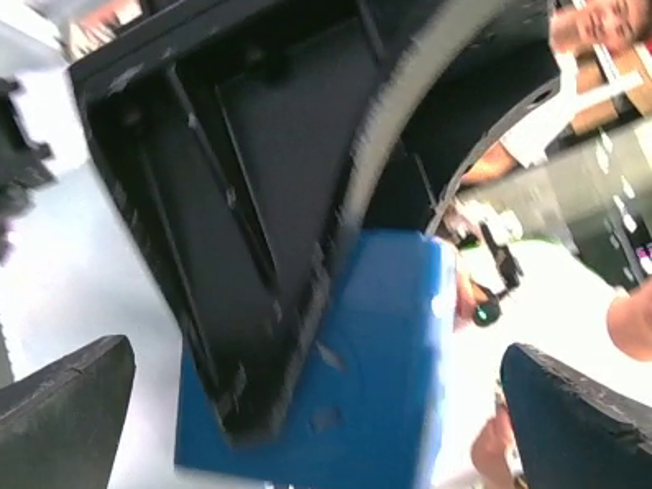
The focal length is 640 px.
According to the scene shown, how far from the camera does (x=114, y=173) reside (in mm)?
133

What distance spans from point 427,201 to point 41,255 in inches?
20.09

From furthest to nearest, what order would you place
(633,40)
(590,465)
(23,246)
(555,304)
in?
(633,40), (555,304), (23,246), (590,465)

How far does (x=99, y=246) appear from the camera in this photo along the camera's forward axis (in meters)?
0.69

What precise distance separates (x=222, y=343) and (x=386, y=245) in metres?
0.04

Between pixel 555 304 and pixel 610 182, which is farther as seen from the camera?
pixel 610 182

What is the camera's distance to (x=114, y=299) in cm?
67.7

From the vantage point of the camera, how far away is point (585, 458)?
0.332ft

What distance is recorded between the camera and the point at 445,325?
14.3cm

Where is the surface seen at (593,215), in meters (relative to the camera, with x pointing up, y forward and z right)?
(0.191, 4.290, 1.795)

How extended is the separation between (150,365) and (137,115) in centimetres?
59.3

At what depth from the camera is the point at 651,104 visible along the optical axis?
3.63m

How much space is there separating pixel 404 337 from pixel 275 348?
0.03 metres

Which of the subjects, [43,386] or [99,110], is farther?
[99,110]

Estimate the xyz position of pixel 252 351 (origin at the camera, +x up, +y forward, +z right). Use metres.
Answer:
(-0.023, 0.135, -0.016)

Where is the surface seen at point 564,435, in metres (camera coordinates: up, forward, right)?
(-0.033, 0.110, 0.041)

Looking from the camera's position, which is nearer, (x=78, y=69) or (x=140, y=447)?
(x=78, y=69)

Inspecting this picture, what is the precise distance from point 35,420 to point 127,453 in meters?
0.56

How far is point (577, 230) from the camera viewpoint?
4.37 meters

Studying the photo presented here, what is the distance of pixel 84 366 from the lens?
0.12 m

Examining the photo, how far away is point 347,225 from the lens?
0.13m

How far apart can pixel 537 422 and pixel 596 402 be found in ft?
0.08

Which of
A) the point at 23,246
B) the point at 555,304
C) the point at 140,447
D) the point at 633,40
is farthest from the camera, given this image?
the point at 633,40
